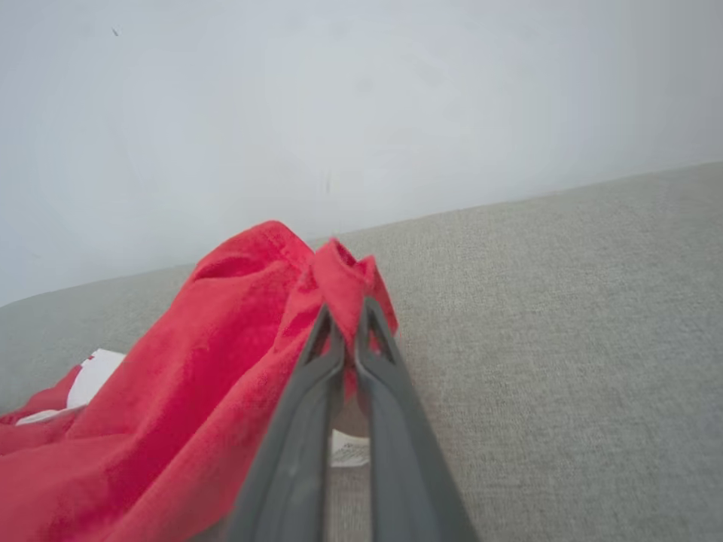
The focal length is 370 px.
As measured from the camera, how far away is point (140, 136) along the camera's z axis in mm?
515

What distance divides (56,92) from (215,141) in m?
0.222

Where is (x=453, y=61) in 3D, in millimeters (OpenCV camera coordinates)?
(102, -231, 423)

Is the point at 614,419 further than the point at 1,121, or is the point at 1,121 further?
the point at 1,121

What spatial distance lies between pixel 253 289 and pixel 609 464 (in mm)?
189

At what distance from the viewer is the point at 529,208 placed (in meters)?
0.323

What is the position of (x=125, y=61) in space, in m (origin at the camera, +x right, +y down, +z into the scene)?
(-0.290, -0.258, 0.466)

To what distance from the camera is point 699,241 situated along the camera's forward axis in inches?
9.03

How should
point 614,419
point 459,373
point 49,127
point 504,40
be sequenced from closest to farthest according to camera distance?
point 614,419 < point 459,373 < point 504,40 < point 49,127

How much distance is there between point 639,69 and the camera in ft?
1.313

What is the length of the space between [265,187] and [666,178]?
0.454m

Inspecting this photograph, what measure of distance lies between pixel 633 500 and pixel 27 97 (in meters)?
0.745

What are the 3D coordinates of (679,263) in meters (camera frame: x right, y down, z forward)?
(0.191, -0.005, 0.216)

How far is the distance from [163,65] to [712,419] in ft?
1.942

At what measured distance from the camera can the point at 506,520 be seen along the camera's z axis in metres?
0.133

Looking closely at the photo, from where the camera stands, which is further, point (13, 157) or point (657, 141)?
point (13, 157)

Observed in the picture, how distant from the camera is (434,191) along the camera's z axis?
1.648 ft

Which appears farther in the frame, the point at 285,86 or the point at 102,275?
the point at 102,275

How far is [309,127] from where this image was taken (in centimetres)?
48.1

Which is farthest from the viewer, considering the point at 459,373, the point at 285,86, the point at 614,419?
the point at 285,86

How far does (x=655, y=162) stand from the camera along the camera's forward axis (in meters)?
0.446

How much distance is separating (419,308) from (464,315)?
0.099 ft

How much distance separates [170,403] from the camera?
15.5cm
